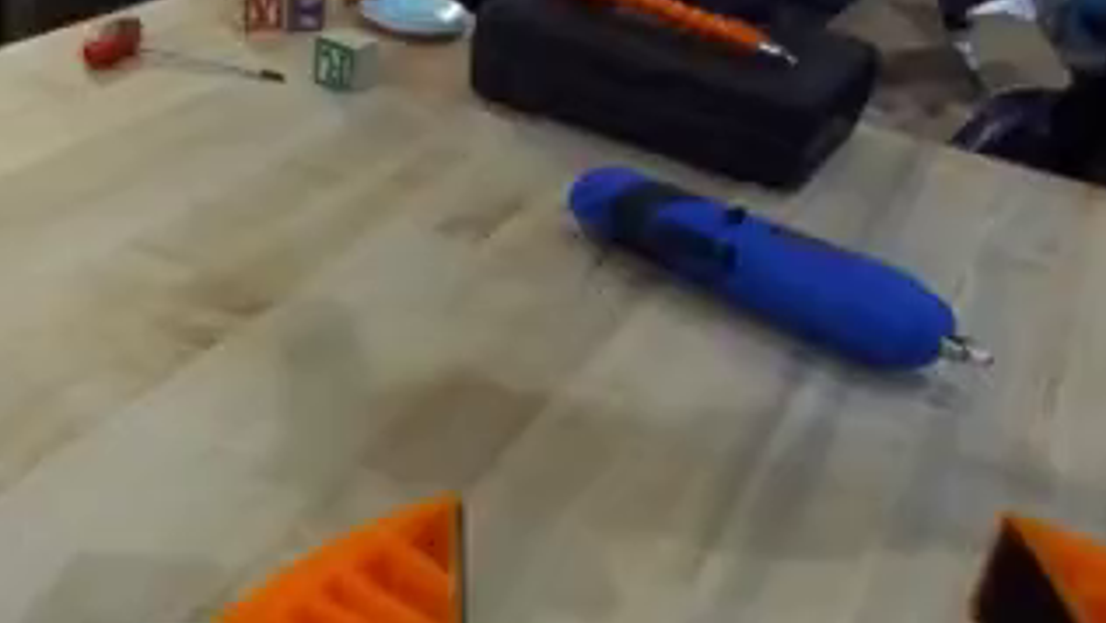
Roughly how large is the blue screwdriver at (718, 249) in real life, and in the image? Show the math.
Real span ≈ 22.3 cm
Edges: (571, 189), (985, 359)
Span in pixels = sqrt((985 - 571)^2 + (359 - 189)^2) = 448 px
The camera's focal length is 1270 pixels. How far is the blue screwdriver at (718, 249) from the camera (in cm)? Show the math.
Distance = focal length * real span / span in pixels = 1270 * 22.3 / 448 = 63.2 cm
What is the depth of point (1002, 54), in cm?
154.3
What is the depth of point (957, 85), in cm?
149.0
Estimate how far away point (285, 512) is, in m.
0.461
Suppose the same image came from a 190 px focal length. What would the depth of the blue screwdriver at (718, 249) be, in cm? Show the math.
Distance = focal length * real span / span in pixels = 190 * 22.3 / 448 = 9.5 cm
